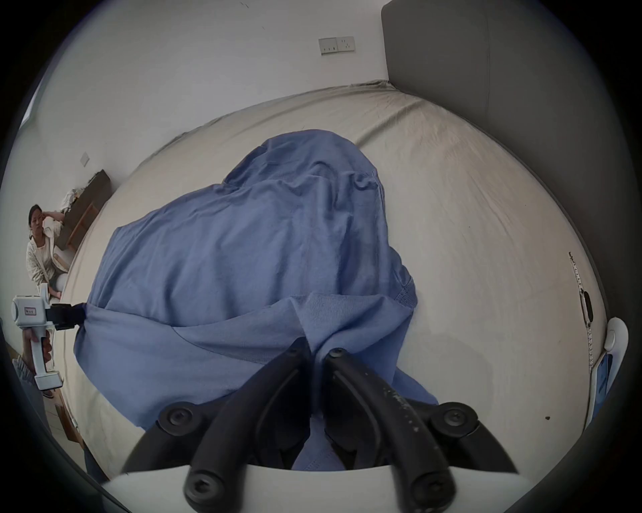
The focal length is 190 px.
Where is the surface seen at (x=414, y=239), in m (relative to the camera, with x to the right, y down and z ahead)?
(0.089, -0.017, 0.166)

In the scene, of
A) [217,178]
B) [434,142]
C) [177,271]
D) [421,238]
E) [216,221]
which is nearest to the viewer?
[421,238]

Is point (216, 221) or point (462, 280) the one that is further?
point (216, 221)

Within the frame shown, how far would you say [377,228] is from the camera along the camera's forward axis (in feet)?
0.571

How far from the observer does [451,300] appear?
0.422 ft

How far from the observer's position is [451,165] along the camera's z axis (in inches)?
8.78

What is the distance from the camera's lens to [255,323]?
0.136m

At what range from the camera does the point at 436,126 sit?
0.313m

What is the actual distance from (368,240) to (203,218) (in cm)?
22.5

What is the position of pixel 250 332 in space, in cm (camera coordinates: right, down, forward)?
(-5.5, 5.9, 13.5)

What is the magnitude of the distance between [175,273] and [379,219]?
24.3cm

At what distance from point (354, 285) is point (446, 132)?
405mm

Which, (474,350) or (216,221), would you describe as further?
(216,221)

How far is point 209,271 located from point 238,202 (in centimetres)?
10.7

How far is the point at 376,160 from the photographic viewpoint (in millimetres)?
249

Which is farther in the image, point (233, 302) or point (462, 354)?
point (233, 302)

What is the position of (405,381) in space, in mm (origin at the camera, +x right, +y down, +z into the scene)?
(58, 87, 105)

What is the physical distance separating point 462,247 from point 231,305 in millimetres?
225

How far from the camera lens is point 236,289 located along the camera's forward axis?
16.6cm

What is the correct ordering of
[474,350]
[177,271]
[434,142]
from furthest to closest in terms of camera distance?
1. [434,142]
2. [177,271]
3. [474,350]

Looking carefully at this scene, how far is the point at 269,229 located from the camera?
195 mm

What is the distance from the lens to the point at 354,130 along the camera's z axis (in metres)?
0.324

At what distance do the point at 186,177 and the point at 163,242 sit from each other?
241 mm
